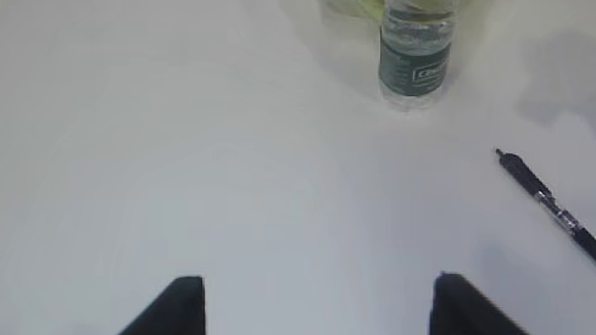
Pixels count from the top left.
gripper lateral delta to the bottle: right: 80 millimeters
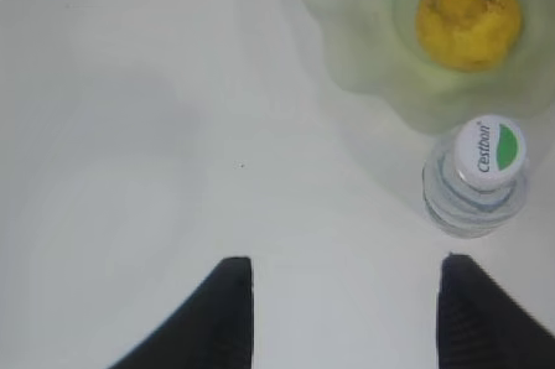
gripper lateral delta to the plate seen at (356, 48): right: 13 millimeters
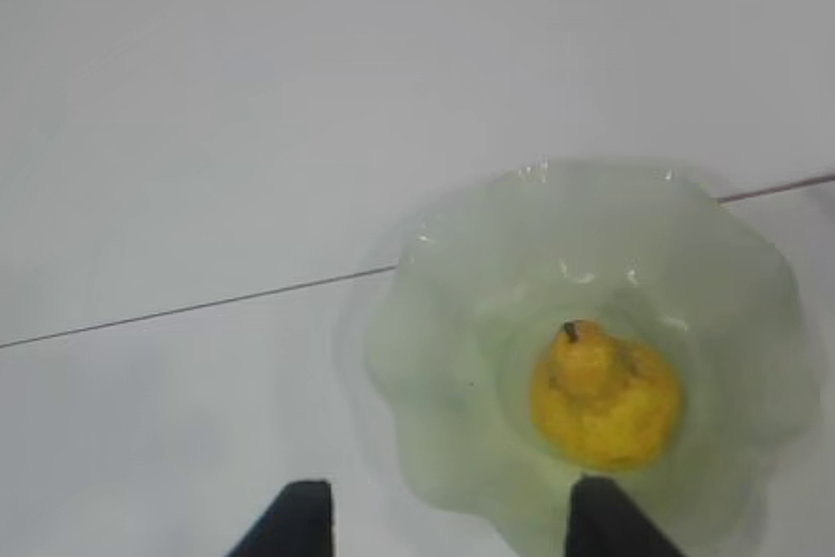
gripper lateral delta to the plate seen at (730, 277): right: 152 millimeters
